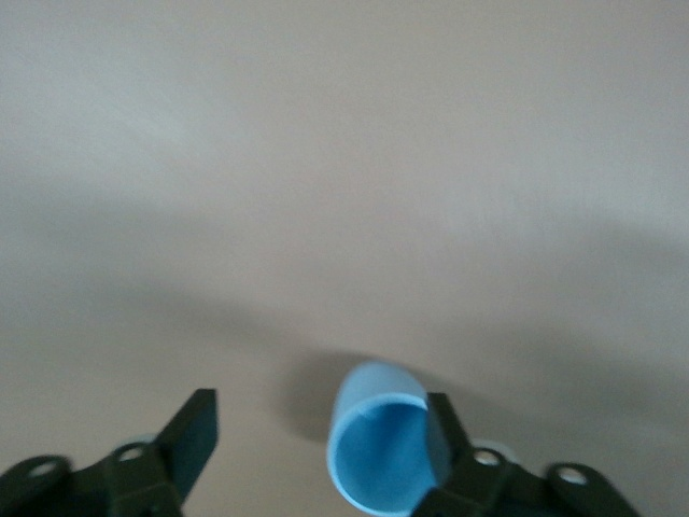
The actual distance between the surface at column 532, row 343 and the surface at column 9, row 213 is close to four hundred thirty-three millimetres.
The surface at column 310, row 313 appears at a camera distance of three hundred thirty-eight millimetres.
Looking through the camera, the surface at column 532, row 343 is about three hundred forty-two millimetres away.
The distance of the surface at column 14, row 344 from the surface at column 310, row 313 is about two hundred forty-two millimetres.
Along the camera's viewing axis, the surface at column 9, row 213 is three hundred twenty-six millimetres out.
